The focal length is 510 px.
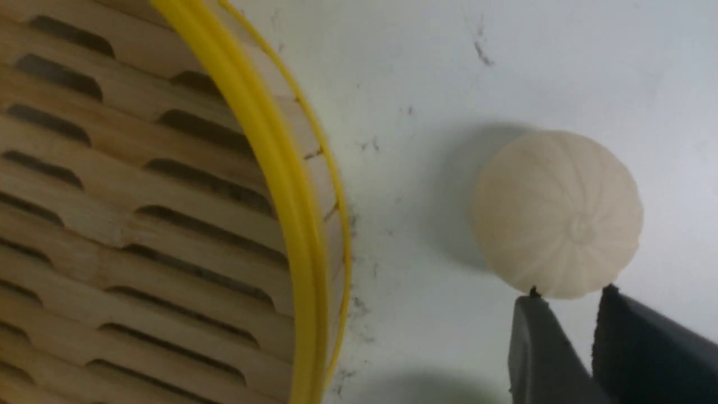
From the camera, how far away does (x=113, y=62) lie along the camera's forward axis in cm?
15.8

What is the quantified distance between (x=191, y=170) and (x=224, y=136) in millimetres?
16

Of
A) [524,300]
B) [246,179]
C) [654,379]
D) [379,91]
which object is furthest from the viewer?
[379,91]

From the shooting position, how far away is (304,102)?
174 millimetres

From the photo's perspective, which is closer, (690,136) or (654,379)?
(654,379)

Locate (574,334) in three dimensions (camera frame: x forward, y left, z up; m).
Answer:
(0.183, -0.073, -0.044)

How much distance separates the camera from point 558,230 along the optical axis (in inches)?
5.62

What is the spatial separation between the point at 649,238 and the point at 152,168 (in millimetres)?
167

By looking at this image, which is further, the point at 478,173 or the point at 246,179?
the point at 478,173

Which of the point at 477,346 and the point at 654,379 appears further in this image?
the point at 477,346

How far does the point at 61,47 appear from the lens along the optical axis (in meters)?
0.159

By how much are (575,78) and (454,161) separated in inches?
1.87

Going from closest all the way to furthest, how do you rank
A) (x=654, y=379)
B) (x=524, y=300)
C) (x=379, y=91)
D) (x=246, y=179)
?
(x=654, y=379) → (x=524, y=300) → (x=246, y=179) → (x=379, y=91)

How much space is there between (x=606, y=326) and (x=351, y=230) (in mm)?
99

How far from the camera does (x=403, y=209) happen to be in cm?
18.2

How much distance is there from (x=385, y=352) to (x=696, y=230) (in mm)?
116

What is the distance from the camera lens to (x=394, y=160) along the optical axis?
0.180m

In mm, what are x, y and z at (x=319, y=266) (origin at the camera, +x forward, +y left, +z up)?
(124, 12, -13)

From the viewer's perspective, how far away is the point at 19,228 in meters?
0.169

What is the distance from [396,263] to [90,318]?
10.6 cm

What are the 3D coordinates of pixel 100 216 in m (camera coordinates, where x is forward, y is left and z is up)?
(0.166, 0.087, -0.002)

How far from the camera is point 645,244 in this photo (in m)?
0.175

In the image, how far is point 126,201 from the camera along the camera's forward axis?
16.5cm
